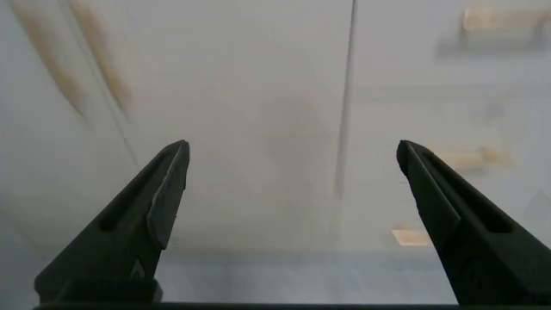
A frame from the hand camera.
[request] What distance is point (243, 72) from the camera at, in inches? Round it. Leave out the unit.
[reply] 16
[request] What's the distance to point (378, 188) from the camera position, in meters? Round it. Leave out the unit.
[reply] 0.52
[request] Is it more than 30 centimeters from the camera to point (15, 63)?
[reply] Yep.
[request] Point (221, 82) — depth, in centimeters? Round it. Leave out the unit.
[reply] 41
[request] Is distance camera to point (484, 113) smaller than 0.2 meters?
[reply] Nope.
